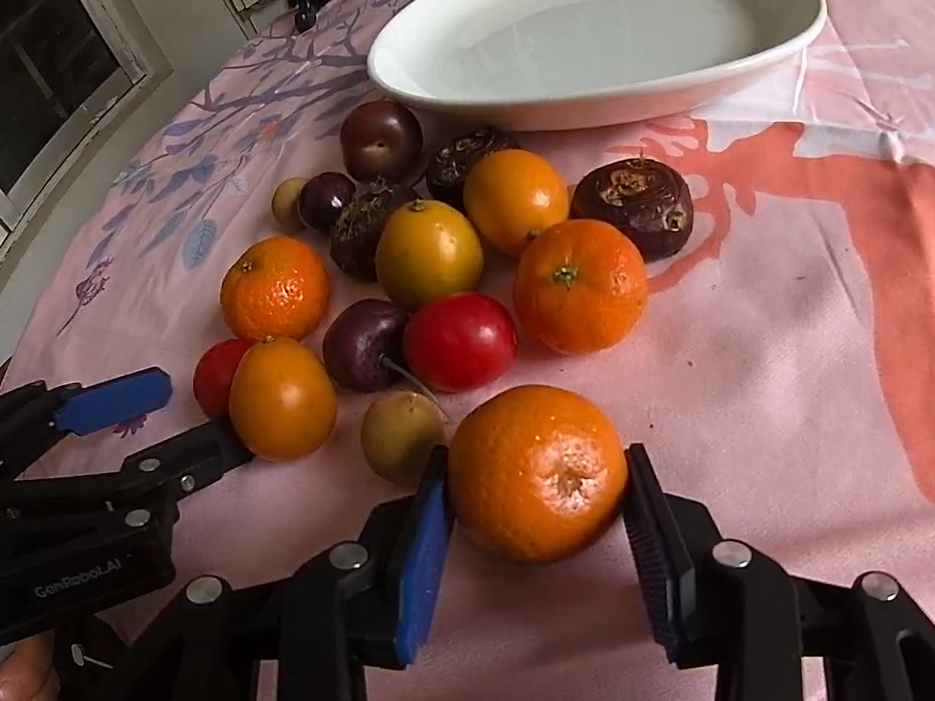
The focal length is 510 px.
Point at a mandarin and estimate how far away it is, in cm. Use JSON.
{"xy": [538, 470], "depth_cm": 9.9}
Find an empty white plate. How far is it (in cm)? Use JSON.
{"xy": [598, 24], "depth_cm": 26.1}
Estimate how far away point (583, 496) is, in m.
0.100
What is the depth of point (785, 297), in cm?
14.3
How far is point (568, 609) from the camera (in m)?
0.108
